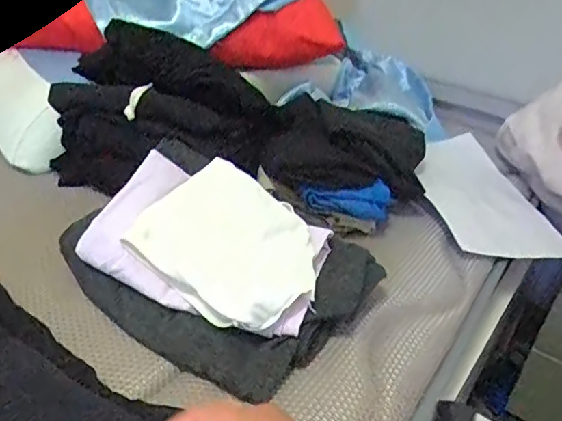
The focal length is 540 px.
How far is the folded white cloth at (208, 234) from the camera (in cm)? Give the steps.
Edges: (183, 182), (312, 300)
Physical span ≈ 16.2 cm
Apparent span = √((312 − 183)² + (300 − 182)²) = 175 px
Depth = focal length × physical span ÷ apparent span = 540 × 16.2 ÷ 175 = 50.0 cm
